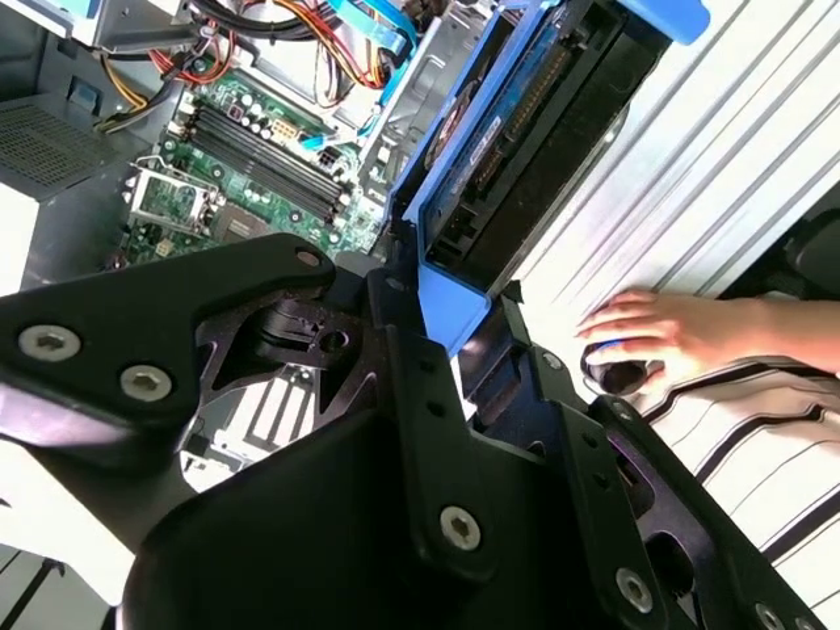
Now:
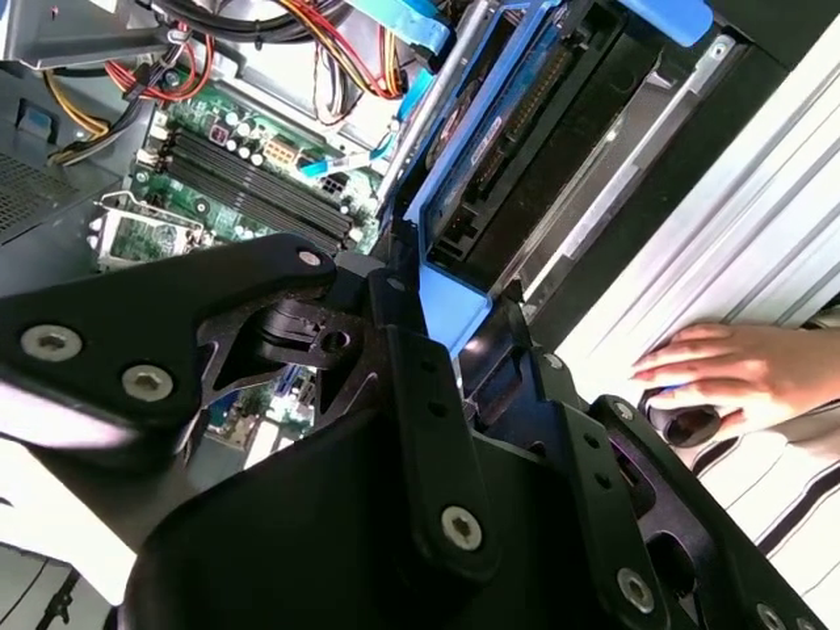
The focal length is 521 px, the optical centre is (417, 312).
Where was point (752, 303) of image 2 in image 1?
[676, 275]
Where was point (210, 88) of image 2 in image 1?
[230, 74]
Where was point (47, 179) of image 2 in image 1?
[94, 142]
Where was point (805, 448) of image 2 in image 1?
[724, 407]
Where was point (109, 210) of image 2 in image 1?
[142, 170]
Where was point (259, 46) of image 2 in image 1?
[272, 42]
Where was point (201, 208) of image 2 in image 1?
[217, 173]
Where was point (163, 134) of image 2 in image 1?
[190, 110]
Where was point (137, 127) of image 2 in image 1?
[167, 104]
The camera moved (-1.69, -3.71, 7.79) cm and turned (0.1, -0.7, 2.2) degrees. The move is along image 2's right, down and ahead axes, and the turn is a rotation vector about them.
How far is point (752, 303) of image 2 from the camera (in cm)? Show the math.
Same point in image 1: (676, 275)
Lens distortion: small
Without the rotation = (676, 275) rotated by (-0.1, 0.7, -2.2) degrees = (682, 266)
Shift in x = 682 - 752 = -70 px
Pixels from centre = 682 - 417 = 265 px
Depth = (focal length * move right - pixels from centre * move ahead) / shift = (521 * (-1.69) - 265 * 7.79) / (-70) = (-880.49 - 2064.35) / (-70) = -2944.84 / (-70) = 42.1 cm
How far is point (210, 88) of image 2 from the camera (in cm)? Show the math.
Same point in image 1: (230, 74)
Lens distortion: small
Without the rotation = (230, 74) rotated by (-0.1, 0.7, -2.2) degrees = (228, 83)
Shift in x = 228 - 210 = 18 px
Pixels from centre = 228 - 417 = -189 px
Depth = (focal length * move right - pixels from centre * move ahead) / shift = (521 * (-1.69) - (-189) * 7.79) / 18 = (-880.49 - (-1472.31)) / 18 = 591.82 / 18 = 32.9 cm
